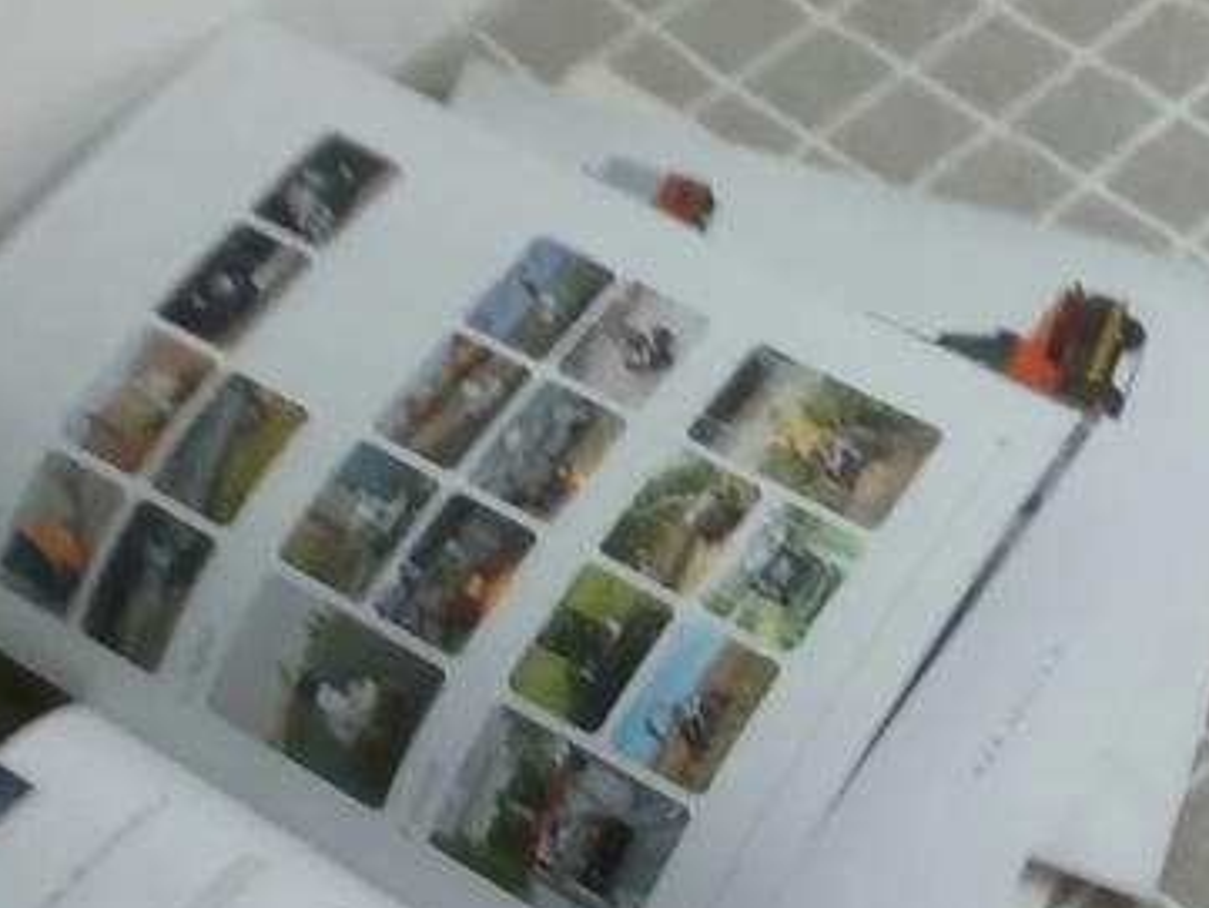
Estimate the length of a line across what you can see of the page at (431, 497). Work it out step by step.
Real span ≈ 21.2 cm
Edge pixels: (248, 799), (614, 198)
Apparent span = √((614 − 248)² + (799 − 198)²) = 704 px
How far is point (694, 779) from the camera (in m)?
0.51
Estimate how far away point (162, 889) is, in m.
0.52
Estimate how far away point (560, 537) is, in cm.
54.5
